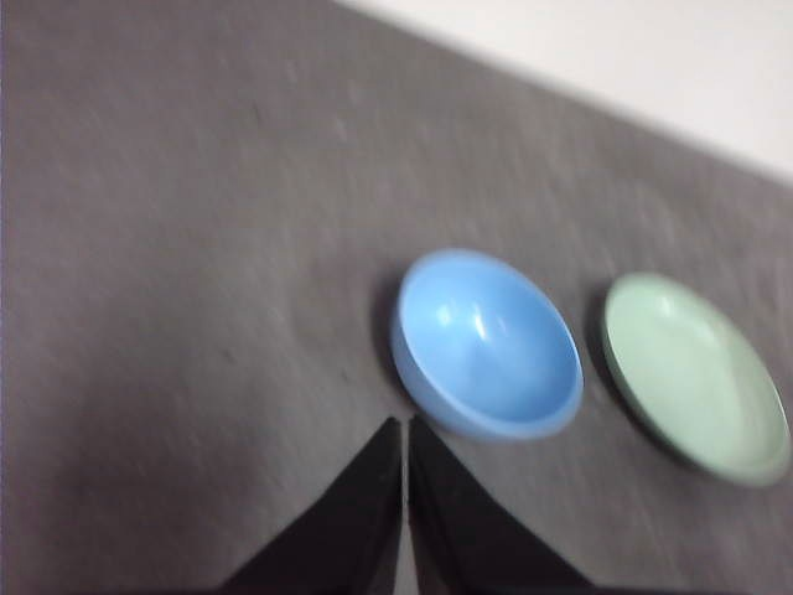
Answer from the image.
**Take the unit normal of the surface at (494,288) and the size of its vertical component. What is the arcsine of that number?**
27°

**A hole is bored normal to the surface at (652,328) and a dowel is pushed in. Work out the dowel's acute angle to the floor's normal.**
1°

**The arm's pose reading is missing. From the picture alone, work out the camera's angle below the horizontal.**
46°

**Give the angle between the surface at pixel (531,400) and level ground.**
60°

